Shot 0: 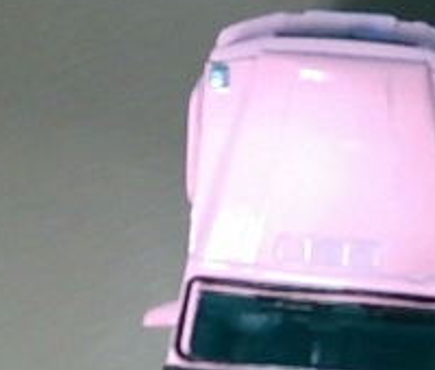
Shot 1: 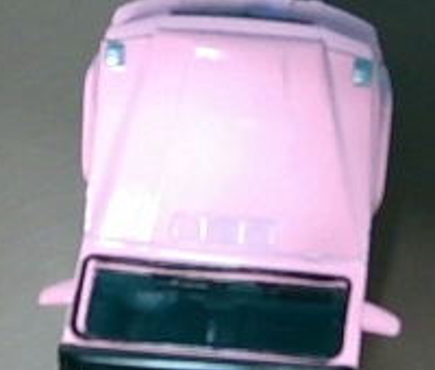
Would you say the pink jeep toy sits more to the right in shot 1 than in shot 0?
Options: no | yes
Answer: no
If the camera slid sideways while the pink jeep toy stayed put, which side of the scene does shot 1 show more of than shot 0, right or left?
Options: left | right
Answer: right
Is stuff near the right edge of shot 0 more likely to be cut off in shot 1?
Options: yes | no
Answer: no
